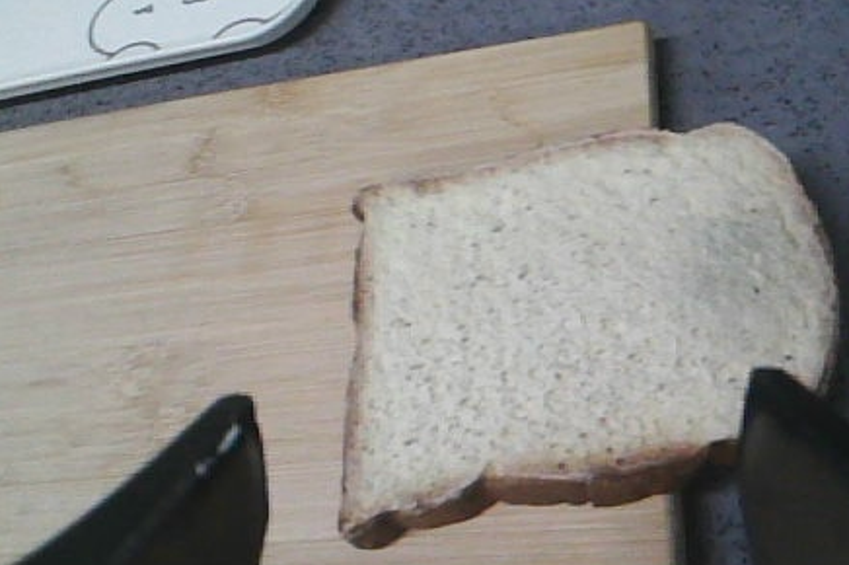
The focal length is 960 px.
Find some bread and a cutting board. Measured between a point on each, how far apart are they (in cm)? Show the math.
Bread: pixel (571, 306), depth ~ 27.0 cm
Cutting board: pixel (156, 263), depth ~ 34.6 cm
Difference in the image plane ~ 14.3 cm
Depth difference = 34.6 - 27.0 = 7.6 cm
Distance = sqrt(difference in the image plane**2 + depth difference**2) = sqrt(14.3**2 + 7.6**2) = 16.2 cm
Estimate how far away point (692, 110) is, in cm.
33.4
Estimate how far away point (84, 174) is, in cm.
38.3
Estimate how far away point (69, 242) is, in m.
0.365
